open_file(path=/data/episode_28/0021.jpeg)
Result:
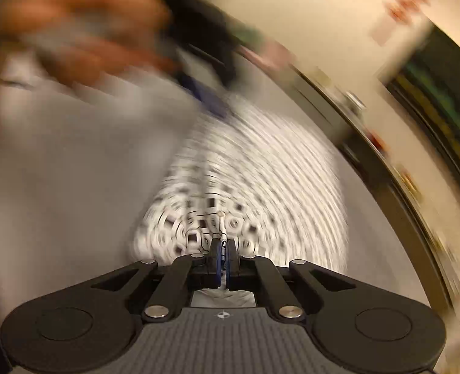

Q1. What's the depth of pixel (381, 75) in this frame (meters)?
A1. About 1.37 m

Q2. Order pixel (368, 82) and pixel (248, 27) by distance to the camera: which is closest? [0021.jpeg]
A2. Pixel (368, 82)

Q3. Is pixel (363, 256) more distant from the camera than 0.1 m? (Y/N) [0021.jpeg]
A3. Y

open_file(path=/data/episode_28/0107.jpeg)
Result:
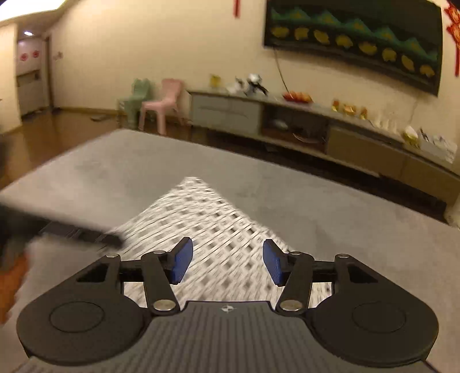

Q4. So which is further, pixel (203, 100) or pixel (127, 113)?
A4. Pixel (127, 113)

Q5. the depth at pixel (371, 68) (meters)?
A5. About 1.08 m

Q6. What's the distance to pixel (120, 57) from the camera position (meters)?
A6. About 2.09 m

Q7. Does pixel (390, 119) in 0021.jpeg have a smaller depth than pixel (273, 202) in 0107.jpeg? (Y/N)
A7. N

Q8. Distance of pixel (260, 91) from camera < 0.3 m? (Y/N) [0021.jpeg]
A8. N

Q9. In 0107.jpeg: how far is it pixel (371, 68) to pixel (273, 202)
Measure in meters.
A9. About 1.47 m

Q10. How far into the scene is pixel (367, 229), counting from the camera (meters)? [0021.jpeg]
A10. About 0.38 m

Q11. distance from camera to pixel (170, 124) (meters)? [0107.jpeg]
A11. About 2.14 m

